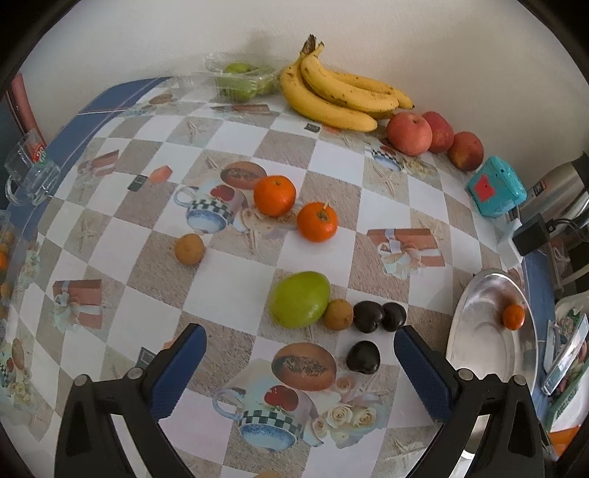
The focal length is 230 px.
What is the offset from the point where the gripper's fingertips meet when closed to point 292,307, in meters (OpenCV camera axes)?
(-0.003, -0.002, 0.024)

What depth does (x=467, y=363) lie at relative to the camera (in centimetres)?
18.5

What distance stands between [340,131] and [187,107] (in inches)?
9.90

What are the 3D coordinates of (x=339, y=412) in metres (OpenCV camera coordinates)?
(0.035, 0.128, 0.155)

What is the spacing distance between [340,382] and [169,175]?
278 mm

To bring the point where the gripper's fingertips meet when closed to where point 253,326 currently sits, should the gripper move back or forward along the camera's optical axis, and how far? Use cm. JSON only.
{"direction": "forward", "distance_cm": 4.5}

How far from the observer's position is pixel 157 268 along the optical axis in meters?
0.180

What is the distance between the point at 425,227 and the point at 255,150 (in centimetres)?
22.7

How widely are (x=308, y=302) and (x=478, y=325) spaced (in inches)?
8.95

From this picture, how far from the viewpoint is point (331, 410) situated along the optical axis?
15.5 cm

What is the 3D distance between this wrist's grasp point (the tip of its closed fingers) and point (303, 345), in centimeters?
5.8

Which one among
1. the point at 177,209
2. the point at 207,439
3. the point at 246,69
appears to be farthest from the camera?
the point at 246,69

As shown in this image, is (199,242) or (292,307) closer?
(292,307)

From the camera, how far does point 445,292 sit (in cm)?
21.5

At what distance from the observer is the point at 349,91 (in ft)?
0.818

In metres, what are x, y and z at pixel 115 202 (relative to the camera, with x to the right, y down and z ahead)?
(-0.217, -0.067, 0.197)

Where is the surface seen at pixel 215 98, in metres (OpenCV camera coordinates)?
(-0.143, -0.279, 0.301)

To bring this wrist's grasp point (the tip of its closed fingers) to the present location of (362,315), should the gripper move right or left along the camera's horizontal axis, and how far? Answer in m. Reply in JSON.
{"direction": "right", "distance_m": 0.053}

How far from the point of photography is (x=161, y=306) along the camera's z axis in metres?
0.167

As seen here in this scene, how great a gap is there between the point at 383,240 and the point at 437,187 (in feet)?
0.522

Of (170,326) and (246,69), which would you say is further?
(246,69)

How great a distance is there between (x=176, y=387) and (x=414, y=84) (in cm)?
51.4

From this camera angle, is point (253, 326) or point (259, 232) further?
point (259, 232)

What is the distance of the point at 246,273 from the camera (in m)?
0.192

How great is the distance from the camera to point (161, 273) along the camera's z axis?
179 millimetres

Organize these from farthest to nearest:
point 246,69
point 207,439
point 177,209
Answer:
1. point 246,69
2. point 177,209
3. point 207,439

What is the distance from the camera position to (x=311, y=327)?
18.2 cm
